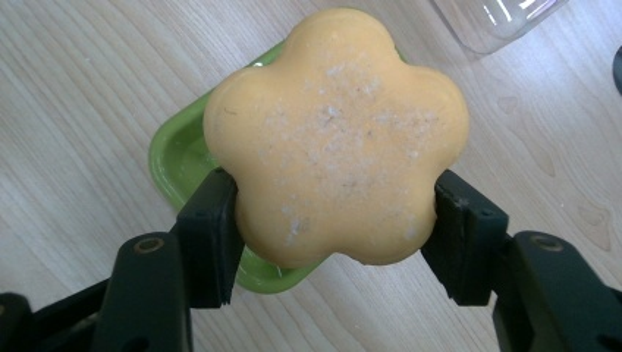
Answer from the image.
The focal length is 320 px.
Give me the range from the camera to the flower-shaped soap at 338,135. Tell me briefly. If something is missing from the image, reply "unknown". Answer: 7.5 centimetres.
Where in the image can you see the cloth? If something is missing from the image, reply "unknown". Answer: unknown
